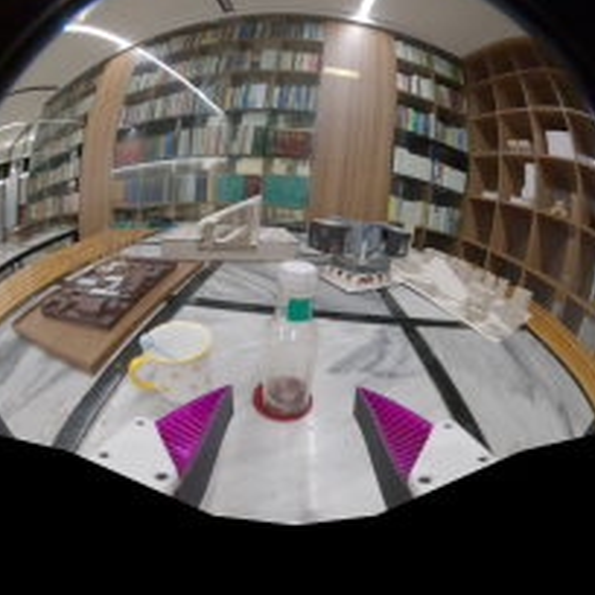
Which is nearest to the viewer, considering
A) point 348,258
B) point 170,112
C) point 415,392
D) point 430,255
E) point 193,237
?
point 415,392

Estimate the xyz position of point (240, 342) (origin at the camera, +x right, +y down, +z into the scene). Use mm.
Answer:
(-110, 88, 482)

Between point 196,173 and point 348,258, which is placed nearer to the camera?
point 348,258

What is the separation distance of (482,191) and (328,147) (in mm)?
1809

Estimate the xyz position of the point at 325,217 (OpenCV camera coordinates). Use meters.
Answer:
(0.265, -0.763, 2.340)

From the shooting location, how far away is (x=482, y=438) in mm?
270

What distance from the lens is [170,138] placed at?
1998 millimetres

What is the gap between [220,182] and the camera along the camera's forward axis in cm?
222.8

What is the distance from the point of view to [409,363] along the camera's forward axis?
468mm

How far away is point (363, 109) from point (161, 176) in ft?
7.00

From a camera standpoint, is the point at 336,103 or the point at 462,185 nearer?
the point at 336,103

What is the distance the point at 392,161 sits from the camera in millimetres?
2119

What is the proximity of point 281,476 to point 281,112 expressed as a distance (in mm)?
2637

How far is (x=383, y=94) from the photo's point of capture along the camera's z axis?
179.1cm

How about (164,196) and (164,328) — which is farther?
(164,196)

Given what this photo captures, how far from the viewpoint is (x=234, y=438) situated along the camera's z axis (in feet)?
0.93

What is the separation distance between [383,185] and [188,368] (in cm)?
242.3

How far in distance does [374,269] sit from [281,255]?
36.1cm

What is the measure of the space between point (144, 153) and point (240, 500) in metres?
3.00

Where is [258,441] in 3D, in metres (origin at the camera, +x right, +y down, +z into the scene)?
(-0.049, 0.184, 0.284)

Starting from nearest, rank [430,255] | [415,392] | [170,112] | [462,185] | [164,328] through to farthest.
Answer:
[164,328] < [415,392] < [430,255] < [170,112] < [462,185]

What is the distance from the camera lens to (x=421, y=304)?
2.484 feet

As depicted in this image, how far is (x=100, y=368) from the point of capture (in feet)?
1.09
